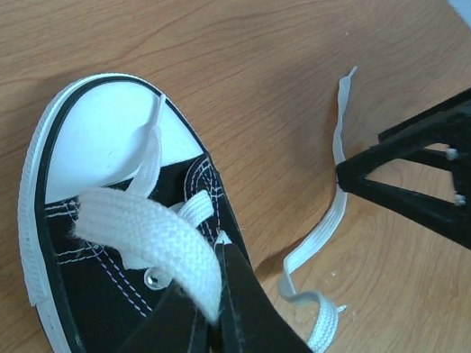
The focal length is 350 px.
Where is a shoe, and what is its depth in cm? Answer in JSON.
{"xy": [124, 211], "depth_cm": 8.1}
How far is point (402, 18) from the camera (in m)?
0.403
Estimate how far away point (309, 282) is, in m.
0.206
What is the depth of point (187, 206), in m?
0.139
